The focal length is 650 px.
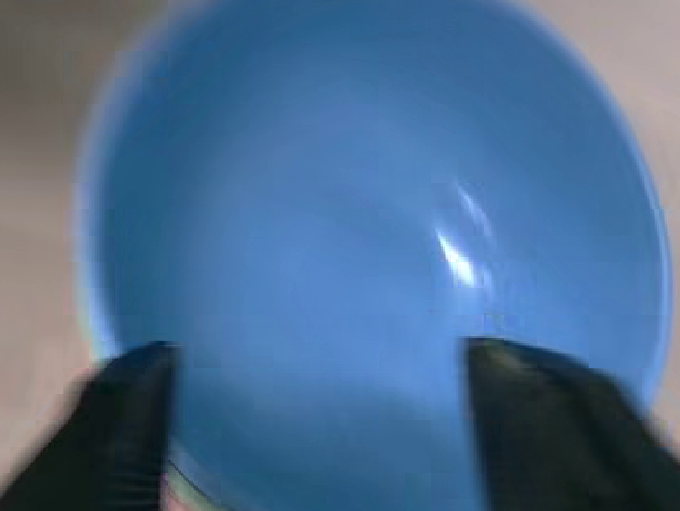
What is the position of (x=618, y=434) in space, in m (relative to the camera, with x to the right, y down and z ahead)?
(0.029, 0.019, 0.071)

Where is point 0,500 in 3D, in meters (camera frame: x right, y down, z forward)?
(-0.035, 0.025, 0.062)

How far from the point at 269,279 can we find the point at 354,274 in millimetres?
23

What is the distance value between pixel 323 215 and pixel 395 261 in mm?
23

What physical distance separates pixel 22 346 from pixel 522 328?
0.137m

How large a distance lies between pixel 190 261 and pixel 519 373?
0.092 metres

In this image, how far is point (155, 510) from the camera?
0.253 feet

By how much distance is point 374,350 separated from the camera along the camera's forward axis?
16.9 centimetres

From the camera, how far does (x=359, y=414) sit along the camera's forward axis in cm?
15.8

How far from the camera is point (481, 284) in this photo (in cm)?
18.7

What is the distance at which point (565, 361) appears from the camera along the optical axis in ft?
0.280

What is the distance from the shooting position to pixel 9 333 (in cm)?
17.2

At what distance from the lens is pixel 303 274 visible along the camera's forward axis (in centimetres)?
16.9

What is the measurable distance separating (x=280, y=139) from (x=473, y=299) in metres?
0.069

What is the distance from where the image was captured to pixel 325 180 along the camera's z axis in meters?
0.176

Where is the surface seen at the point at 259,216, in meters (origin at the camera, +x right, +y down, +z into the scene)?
(-0.021, -0.010, 0.165)

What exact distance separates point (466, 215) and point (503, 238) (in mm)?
12

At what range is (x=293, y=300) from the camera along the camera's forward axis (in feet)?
0.545
